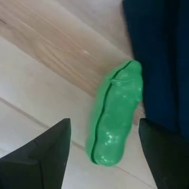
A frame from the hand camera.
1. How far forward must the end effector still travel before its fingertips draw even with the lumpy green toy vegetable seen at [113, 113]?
1.2 centimetres
